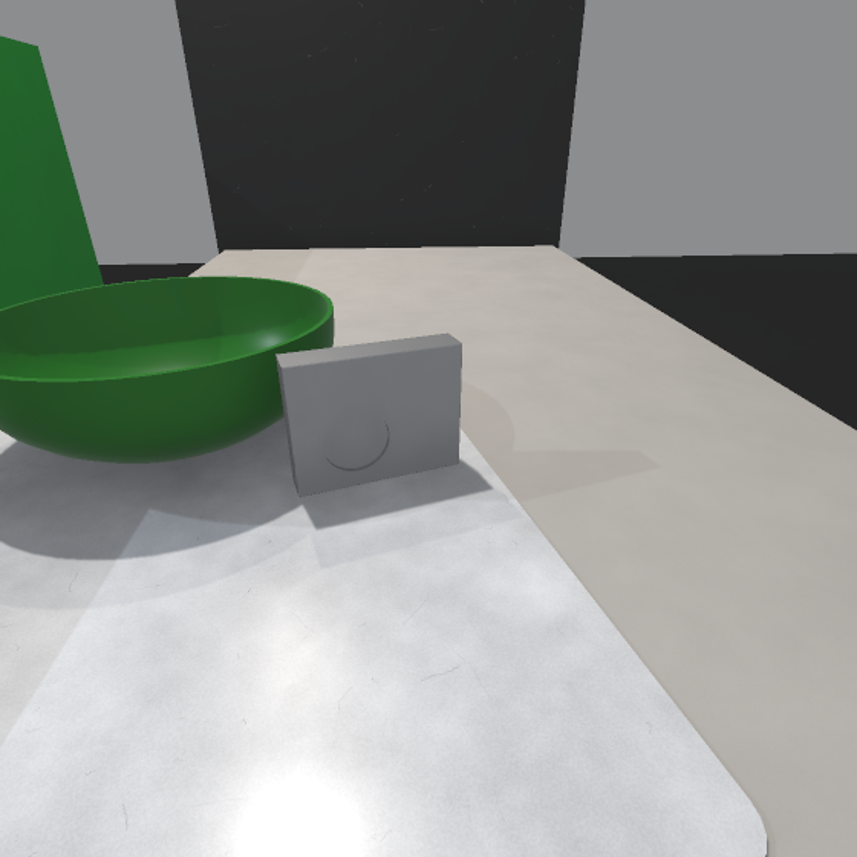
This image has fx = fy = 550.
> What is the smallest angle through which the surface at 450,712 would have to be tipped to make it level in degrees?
0 deg
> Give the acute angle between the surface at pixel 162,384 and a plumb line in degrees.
1 deg
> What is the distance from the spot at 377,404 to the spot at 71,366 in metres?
0.246 meters
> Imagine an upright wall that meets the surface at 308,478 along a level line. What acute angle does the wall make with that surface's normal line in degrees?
90 deg
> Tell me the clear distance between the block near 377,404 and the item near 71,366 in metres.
0.005 meters
